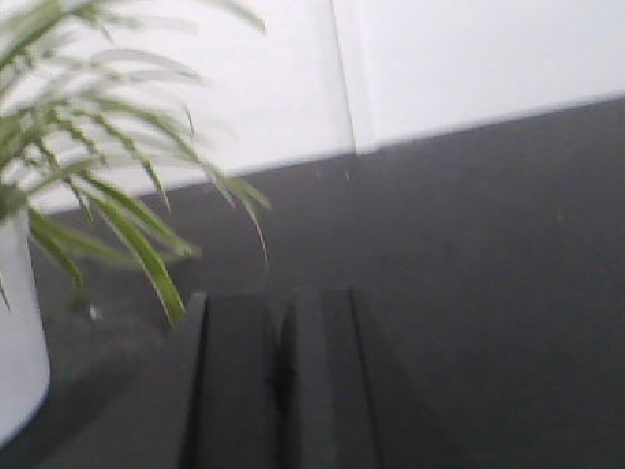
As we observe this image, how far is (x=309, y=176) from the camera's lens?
76.2 cm

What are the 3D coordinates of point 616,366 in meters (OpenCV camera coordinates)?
(0.170, 0.073, 0.399)

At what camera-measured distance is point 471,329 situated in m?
0.454

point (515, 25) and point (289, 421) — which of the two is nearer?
point (289, 421)

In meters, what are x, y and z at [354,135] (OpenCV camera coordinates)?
(0.051, -0.120, 0.808)

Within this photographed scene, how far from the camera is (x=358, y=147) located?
812 millimetres

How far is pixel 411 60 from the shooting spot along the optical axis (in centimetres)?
78.5

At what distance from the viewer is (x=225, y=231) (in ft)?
2.181

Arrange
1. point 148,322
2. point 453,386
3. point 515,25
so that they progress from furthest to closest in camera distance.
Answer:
point 515,25 → point 148,322 → point 453,386

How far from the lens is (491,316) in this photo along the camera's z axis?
0.462 meters

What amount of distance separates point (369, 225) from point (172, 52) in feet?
1.041

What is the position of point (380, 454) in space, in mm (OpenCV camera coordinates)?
(8, 25, 80)

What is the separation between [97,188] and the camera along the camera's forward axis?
19.96 inches

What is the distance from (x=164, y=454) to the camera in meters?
0.075

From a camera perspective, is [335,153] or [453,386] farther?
[335,153]

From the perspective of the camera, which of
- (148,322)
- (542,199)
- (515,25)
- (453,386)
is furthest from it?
(515,25)

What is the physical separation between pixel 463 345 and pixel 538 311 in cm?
6.0

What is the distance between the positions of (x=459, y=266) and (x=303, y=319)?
0.439 metres

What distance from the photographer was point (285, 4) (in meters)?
0.740

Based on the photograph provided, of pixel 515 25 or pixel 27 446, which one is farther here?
pixel 515 25

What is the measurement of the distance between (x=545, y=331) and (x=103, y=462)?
40.2cm

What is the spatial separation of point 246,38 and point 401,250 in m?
0.334

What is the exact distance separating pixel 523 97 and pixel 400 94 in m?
0.151
